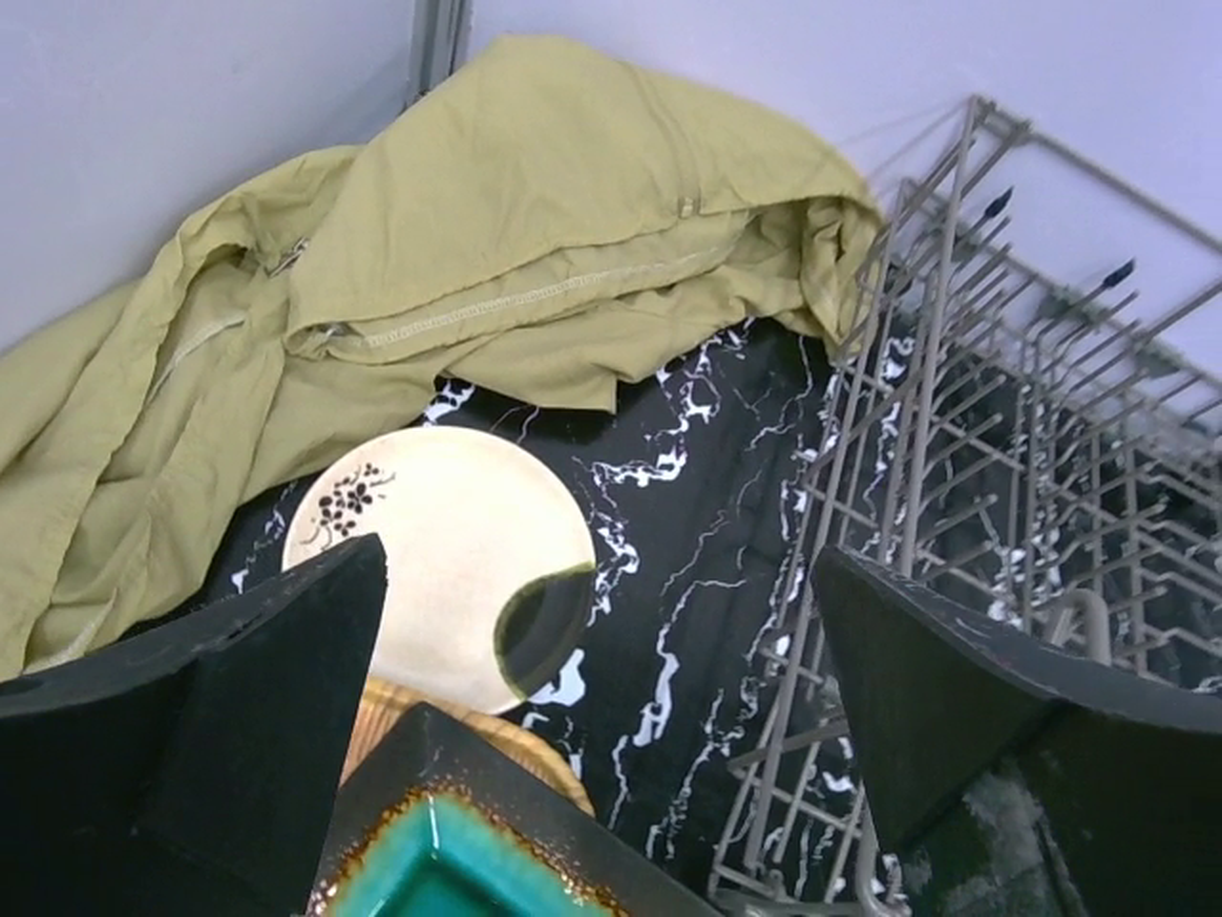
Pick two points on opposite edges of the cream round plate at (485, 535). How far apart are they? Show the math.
True size ≈ 15.1 cm
Edges: (361, 447), (548, 679)
Size in the image = √((548 - 361)² + (679 - 447)²) = 298 px
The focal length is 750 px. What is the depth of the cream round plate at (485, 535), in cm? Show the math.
Distance = focal length · true size / size in the image = 750 · 15.1 / 298 = 38.0 cm
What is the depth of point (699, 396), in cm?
50.0
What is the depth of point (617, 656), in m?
0.39
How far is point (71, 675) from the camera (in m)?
0.08
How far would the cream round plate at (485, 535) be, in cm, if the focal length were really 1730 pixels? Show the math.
Distance = focal length · true size / size in the image = 1730 · 15.1 / 298 = 87.7 cm
